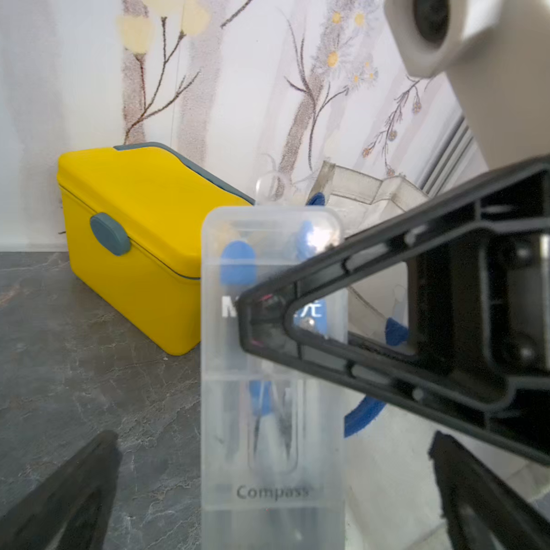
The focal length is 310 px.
Question: Relative to the gripper, how far over to the left or right is the yellow box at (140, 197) in centimeters? A rough figure will do.
Answer: 14 cm to the left.

Question: Determine the vertical component, in the gripper camera image, of the yellow box's offset from the gripper's pointing line. Answer in centimeters. A rough figure will do.
Answer: 1 cm up.

Question: how far in front of the tool tip is the yellow box, along the approach
Answer in centimeters. A rough figure will do.
Answer: Approximately 25 cm.

